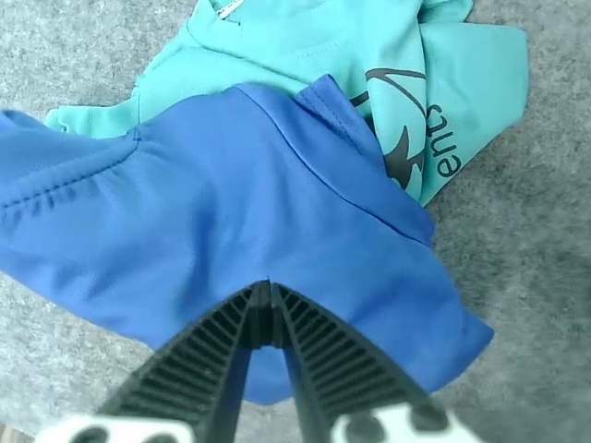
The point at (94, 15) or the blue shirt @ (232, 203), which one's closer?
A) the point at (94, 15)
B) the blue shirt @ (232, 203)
B)
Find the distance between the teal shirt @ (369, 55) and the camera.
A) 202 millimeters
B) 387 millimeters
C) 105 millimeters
A)
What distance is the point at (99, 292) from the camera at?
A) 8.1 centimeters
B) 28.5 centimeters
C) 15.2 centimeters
C)
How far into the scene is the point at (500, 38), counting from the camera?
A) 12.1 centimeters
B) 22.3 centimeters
B)
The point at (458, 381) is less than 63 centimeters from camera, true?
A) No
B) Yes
B)
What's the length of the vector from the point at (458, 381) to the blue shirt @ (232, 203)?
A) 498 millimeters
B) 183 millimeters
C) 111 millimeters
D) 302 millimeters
B)
